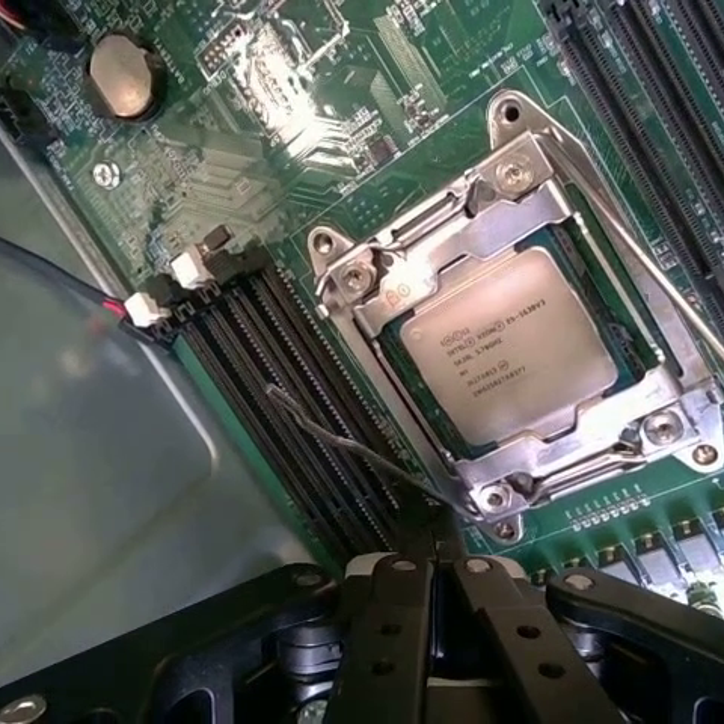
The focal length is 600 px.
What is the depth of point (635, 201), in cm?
13.2
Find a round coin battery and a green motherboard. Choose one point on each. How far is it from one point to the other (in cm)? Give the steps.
Round coin battery: pixel (122, 77), depth ≈ 15.8 cm
Green motherboard: pixel (275, 136), depth ≈ 15.5 cm
Offset in the image plane ≈ 4.5 cm
Depth offset = 15.8 - 15.5 = 0.3 cm
Straight-line distance = sqrt(offset in the image plane^2 + depth offset^2) = sqrt(4.5^2 + 0.3^2) = 4.5 cm
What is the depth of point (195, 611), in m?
0.096
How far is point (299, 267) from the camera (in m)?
0.165
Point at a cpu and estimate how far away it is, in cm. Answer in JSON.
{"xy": [506, 352], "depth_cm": 14.6}
